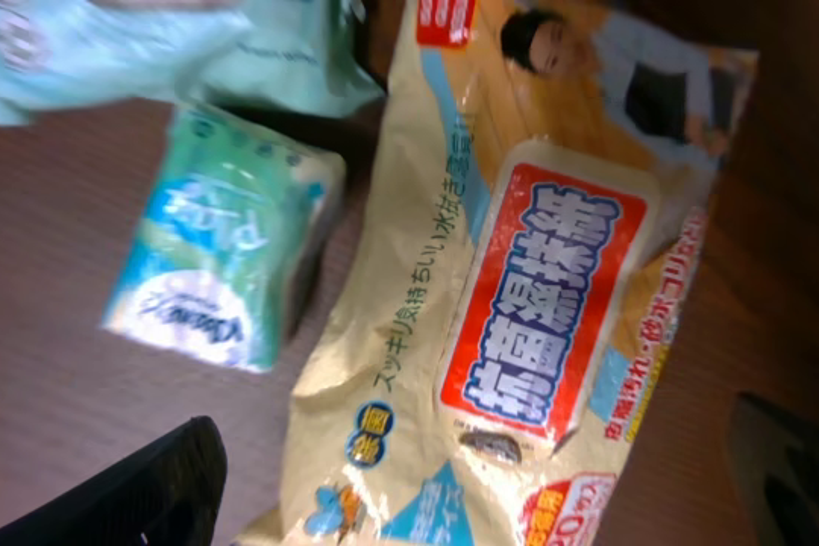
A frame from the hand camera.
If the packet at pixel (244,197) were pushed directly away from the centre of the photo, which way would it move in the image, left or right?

left

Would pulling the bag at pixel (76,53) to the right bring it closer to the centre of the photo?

yes

